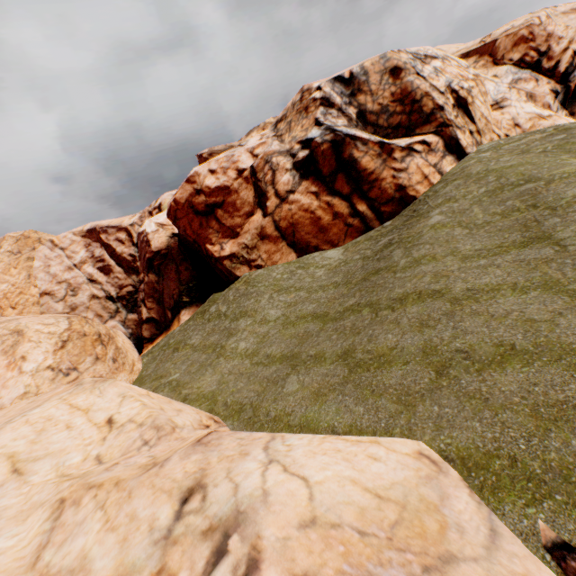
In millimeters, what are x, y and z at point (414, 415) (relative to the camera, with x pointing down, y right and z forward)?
(3315, 3291, 7496)

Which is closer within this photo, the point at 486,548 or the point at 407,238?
the point at 486,548

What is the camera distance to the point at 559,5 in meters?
37.5

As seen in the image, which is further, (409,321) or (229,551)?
(409,321)

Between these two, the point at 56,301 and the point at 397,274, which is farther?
the point at 56,301

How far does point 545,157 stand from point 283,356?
1934 cm

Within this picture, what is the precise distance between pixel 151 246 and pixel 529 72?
47.9 m

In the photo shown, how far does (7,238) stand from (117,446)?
6077cm

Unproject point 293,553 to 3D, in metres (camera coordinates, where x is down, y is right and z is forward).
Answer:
(3.67, 0.08, 3.99)

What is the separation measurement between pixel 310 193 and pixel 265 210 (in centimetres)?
397

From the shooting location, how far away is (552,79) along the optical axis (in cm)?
3306

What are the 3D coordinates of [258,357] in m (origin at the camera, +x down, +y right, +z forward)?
(3.62, -1.52, 14.93)

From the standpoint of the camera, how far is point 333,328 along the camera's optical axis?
534 inches

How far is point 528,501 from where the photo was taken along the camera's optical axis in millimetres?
4910

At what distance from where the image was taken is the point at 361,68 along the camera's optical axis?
2455cm

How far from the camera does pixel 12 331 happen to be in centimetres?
1684

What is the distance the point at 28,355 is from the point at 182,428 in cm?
1297

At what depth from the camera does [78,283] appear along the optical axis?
47281 mm

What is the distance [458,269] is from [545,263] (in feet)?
8.94

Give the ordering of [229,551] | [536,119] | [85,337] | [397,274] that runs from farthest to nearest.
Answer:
[536,119] > [85,337] > [397,274] > [229,551]

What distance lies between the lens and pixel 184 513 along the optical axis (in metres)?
4.84

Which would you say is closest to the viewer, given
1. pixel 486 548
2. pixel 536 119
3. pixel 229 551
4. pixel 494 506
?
pixel 229 551

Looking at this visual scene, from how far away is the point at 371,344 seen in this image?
10.9 meters
